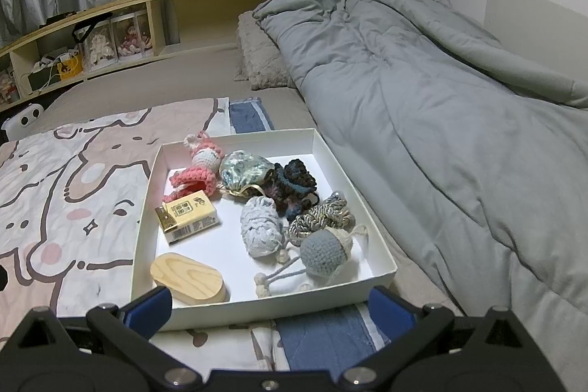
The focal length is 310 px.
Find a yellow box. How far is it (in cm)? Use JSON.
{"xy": [183, 217], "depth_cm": 37.8}
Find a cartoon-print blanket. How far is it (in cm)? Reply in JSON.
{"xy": [52, 212], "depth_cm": 43.9}
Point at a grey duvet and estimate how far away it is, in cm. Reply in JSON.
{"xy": [468, 145], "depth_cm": 30.9}
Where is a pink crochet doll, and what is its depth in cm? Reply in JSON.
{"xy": [208, 154], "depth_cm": 45.2}
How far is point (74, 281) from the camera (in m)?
0.336
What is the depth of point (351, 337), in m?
0.281
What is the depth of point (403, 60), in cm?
52.9
